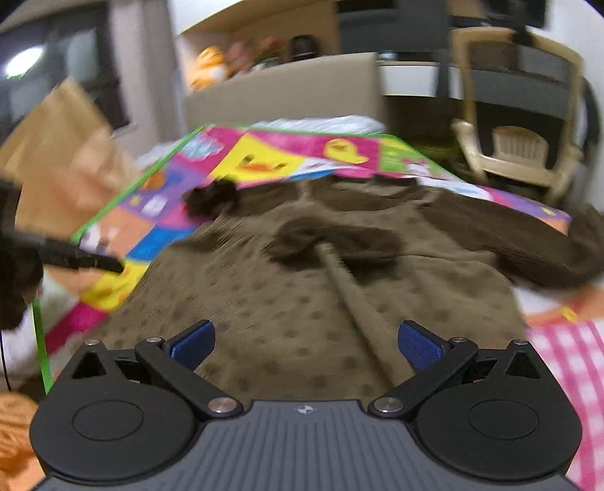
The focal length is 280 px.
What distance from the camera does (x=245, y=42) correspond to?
4.895 ft

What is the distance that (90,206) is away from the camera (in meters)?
0.449

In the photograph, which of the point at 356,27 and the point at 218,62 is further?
the point at 218,62

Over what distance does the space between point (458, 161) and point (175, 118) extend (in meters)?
1.831

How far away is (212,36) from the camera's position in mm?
1428

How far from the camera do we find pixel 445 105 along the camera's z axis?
2.524ft

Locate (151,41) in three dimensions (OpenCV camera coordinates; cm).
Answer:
(-127.5, -178.7, 153.2)

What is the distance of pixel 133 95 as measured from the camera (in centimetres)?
177.4

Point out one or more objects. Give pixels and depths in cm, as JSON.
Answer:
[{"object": "slatted seat", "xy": [517, 151], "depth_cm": 70.1}]

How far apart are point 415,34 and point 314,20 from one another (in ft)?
2.025

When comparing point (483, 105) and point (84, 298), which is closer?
point (84, 298)

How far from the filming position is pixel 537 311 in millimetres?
229

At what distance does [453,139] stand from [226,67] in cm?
149.5

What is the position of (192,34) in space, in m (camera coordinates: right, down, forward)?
(-0.766, -1.507, 1.332)

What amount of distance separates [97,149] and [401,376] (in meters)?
0.712

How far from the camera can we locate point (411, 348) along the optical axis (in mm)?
111

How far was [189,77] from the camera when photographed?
146.6 cm

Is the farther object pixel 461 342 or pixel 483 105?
pixel 483 105
